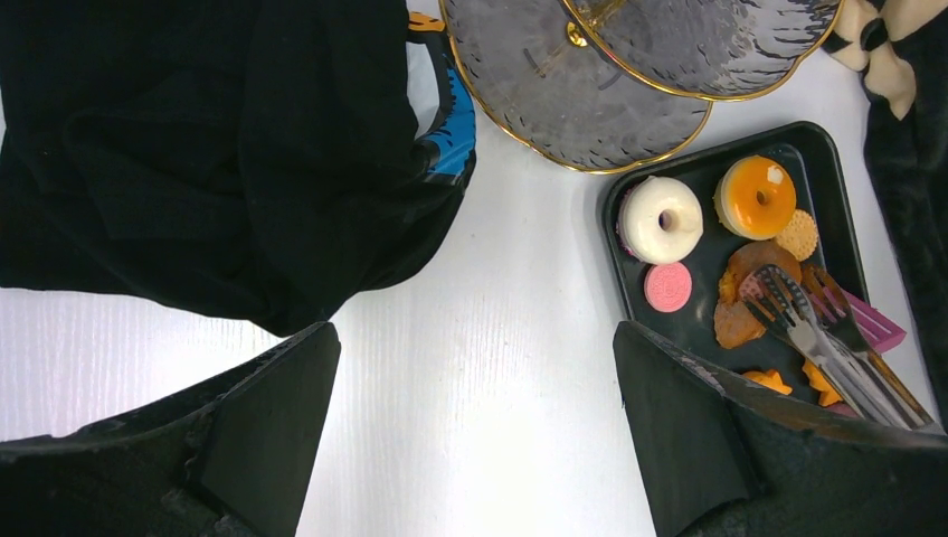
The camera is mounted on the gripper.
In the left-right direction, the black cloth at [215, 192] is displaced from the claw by 0.15 metres to the left.
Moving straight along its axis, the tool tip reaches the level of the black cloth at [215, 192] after 0.13 metres.
